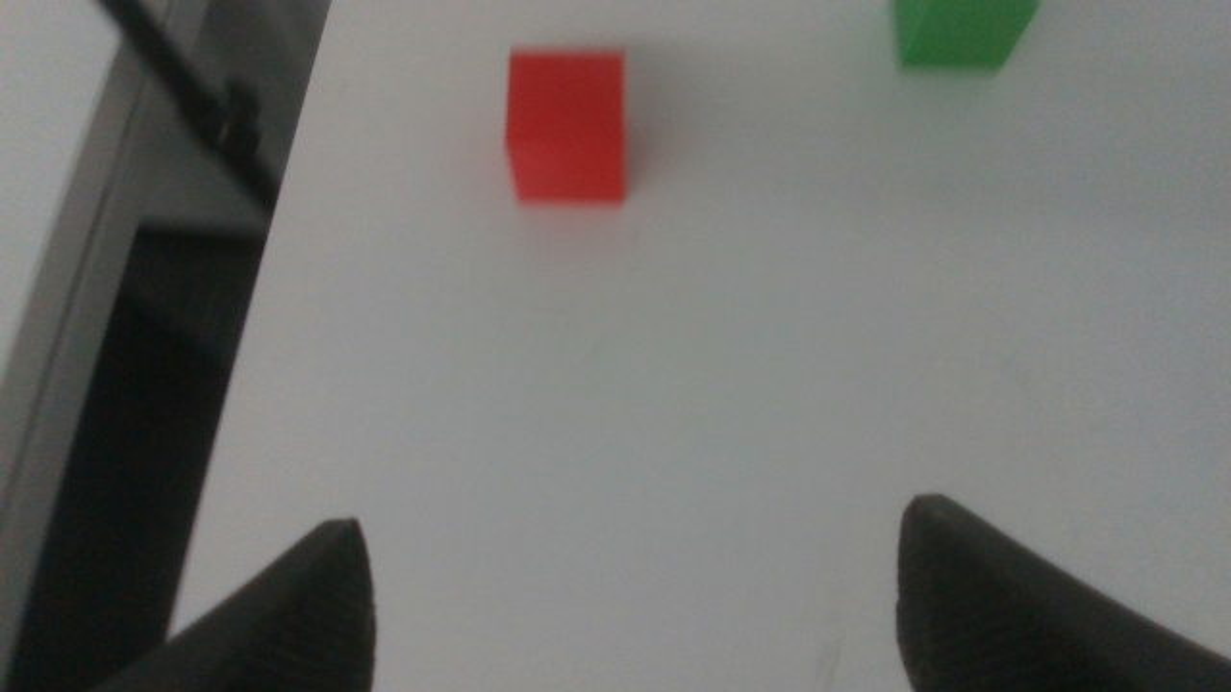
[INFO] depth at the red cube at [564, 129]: 35.5 cm
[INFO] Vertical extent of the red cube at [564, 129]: 5.1 cm
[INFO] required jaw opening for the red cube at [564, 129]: 4.8 cm
